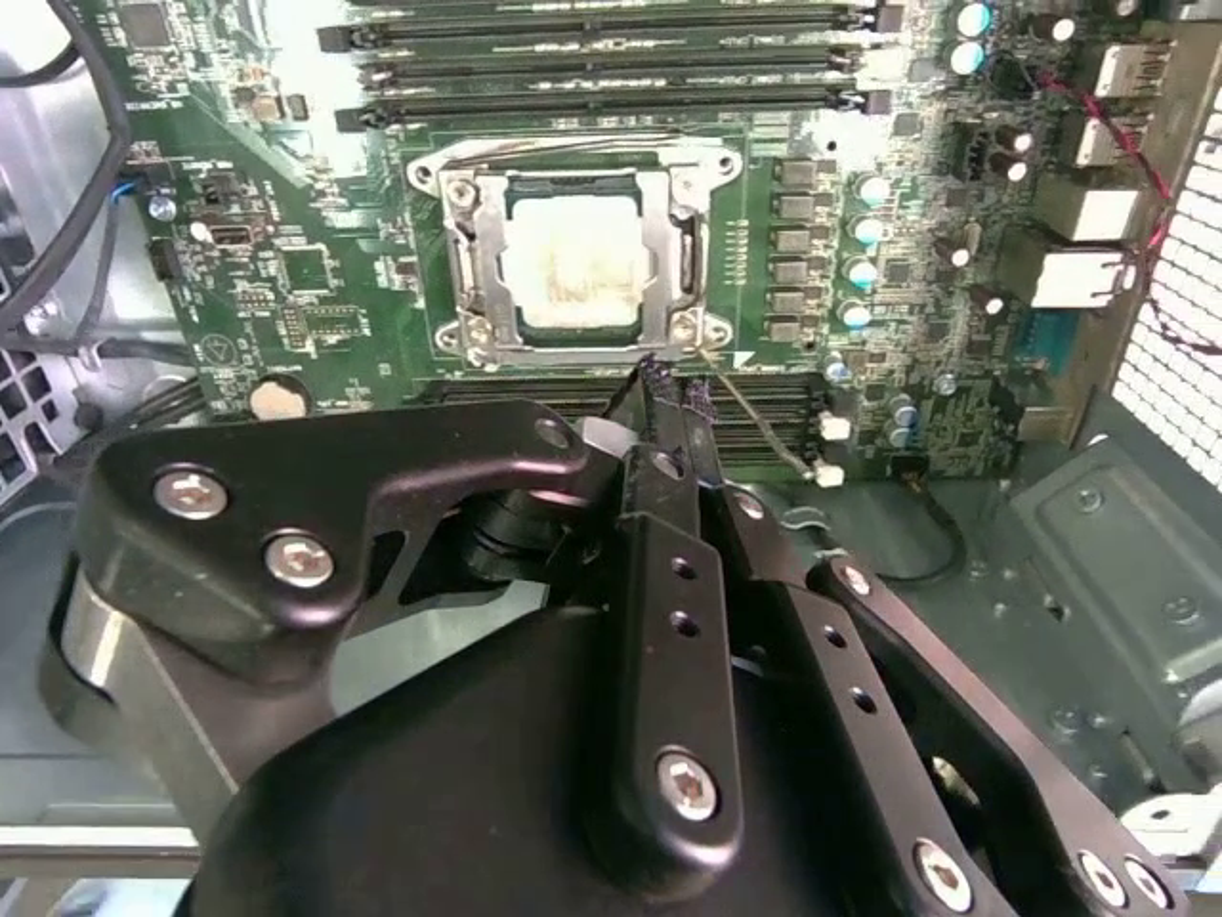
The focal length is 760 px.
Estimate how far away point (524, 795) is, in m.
0.063
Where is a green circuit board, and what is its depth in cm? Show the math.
Position in the image: (837, 132)
Endpoints: (151, 237), (1005, 237)
Size in pixels = 1005 - 151 = 854 px
True size ≈ 27.9 cm
Depth = focal length * true size / size in pixels = 760 * 27.9 / 854 = 24.8 cm
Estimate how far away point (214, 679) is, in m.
0.067
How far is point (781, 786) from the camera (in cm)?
7.6
